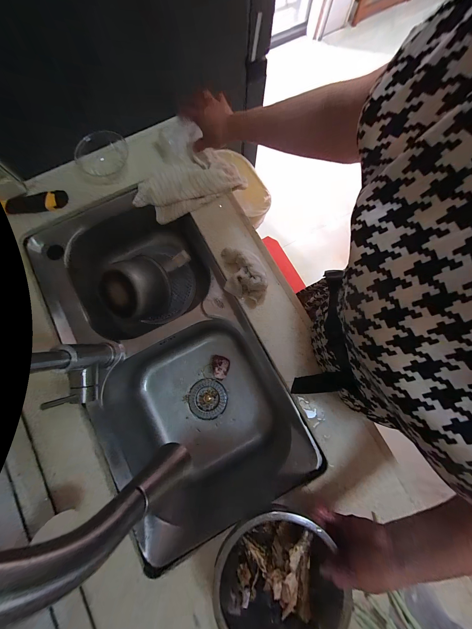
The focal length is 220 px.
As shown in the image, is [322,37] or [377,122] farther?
[322,37]

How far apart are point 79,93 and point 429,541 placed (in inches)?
39.81

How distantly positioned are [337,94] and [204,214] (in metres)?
0.301

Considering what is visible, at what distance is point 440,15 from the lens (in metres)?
0.140

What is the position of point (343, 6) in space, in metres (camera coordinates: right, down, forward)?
(0.706, -2.045, 1.444)

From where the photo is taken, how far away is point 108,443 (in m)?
0.438

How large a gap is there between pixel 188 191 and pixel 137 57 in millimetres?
285

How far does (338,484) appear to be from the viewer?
0.414 m

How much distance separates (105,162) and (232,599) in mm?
865

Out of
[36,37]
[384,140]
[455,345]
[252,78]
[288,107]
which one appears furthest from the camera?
[252,78]

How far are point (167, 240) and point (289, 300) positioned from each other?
1.304ft

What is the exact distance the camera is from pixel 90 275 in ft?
1.959

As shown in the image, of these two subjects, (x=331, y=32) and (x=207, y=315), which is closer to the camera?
(x=207, y=315)

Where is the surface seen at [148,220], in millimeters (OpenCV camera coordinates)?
(-247, -264, 599)

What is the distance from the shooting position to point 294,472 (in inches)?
17.08

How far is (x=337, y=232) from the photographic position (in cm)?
134.1

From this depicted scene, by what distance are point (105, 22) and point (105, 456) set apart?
80.0cm

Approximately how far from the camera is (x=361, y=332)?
0.190m

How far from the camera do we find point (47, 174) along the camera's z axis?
1.656 ft

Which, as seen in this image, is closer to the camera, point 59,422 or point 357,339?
point 357,339

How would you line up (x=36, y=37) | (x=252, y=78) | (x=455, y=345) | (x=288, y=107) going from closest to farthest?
(x=455, y=345), (x=288, y=107), (x=36, y=37), (x=252, y=78)

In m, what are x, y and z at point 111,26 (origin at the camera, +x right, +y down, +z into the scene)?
(-0.232, -0.535, 0.390)

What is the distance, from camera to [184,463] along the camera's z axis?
27.3 cm
